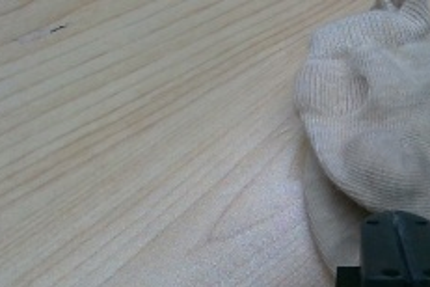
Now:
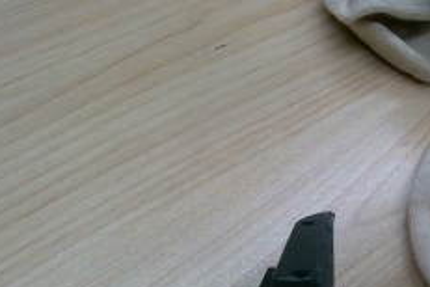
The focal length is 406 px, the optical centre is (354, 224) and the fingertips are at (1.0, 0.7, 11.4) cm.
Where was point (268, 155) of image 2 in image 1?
[107, 160]
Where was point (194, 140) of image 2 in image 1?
[10, 147]
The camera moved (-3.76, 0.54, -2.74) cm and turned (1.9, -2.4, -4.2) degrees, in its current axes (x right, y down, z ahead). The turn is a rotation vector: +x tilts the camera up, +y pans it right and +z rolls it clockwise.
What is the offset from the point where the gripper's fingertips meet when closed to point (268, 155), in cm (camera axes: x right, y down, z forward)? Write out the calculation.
Same point in image 1: (107, 160)
Lens distortion: small
Without the rotation = (107, 160) rotated by (-1.9, 2.4, 4.2) degrees = (136, 158)
Disparity in x = 136 − 268 = -132 px
Pixels from centre = 136 − 354 = -218 px
Depth = (focal length × move right − pixels from centre × move ahead) ÷ disparity = (406 × (-3.76) − (-218) × (-2.74)) ÷ (-132) = (-1526.56 − 597.32) ÷ (-132) = -2123.88 ÷ (-132) = 16.1 cm
Right of the camera = (x − centre x) × depth ÷ focal length = (268 − 354) × 16.1 ÷ 406 = -3.4 cm
Down from the camera = (y − centre y) × depth ÷ focal length = (155 − 224) × 16.1 ÷ 406 = -2.7 cm
Offset = (right, down, depth) − fingertips = (-3.4, -2.7, 16.1) − (1.0, 0.7, 11.4) = (-4.4, -3.4, 4.7) cm
Would closing now pinch that exact spot? no
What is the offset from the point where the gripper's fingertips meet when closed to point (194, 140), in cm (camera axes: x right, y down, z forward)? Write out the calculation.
Same point in image 1: (10, 147)
Lens distortion: small
Without the rotation = (10, 147) rotated by (-1.9, 2.4, 4.2) degrees = (46, 140)
Disparity in x = 46 − 194 = -148 px
Pixels from centre = 46 − 354 = -308 px
Depth = (focal length × move right − pixels from centre × move ahead) ÷ disparity = (406 × (-3.76) − (-308) × (-2.74)) ÷ (-148) = (-1526.56 − 843.92) ÷ (-148) = -2370.48 ÷ (-148) = 16.0 cm
Right of the camera = (x − centre x) × depth ÷ focal length = (194 − 354) × 16.0 ÷ 406 = -6.3 cm
Down from the camera = (y − centre y) × depth ÷ focal length = (140 − 224) × 16.0 ÷ 406 = -3.3 cm
Offset = (right, down, depth) − fingertips = (-6.3, -3.3, 16.0) − (1.0, 0.7, 11.4) = (-7.3, -4.0, 4.6) cm
Would closing now pinch that exact spot? no
